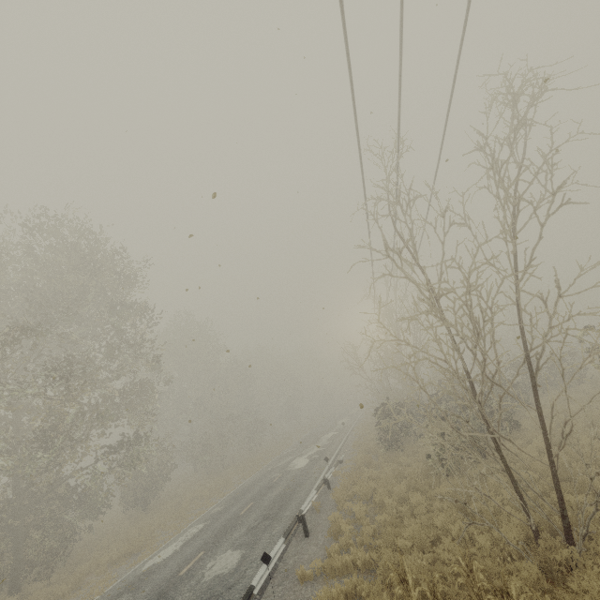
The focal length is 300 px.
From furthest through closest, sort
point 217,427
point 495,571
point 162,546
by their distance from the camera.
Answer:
point 217,427, point 162,546, point 495,571

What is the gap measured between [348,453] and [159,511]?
14.4 meters

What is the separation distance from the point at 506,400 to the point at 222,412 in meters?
25.5

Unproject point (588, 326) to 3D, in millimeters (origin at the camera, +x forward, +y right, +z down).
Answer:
(12547, 12057, 1117)

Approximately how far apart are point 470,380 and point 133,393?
19.0m

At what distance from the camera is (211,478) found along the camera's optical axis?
29.2 meters

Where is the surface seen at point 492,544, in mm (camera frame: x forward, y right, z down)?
(7746, 4974, 6306)

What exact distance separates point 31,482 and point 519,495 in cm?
2099

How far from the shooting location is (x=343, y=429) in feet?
114

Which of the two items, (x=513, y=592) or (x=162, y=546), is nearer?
(x=513, y=592)

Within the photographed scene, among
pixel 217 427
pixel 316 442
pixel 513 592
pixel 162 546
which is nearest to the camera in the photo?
pixel 513 592

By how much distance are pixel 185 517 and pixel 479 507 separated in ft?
57.1

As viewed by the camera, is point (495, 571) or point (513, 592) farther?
point (495, 571)

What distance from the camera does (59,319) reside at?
1500 centimetres

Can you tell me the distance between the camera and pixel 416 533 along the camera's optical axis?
8633 millimetres

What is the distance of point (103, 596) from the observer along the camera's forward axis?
11211 millimetres

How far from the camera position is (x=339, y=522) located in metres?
11.1

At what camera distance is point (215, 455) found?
31625 mm

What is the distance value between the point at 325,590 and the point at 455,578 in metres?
3.22

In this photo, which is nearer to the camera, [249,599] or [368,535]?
[249,599]

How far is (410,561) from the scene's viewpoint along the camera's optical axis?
25.8 ft

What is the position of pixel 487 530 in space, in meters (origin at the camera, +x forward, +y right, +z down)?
(8.47, 5.31, 6.50)
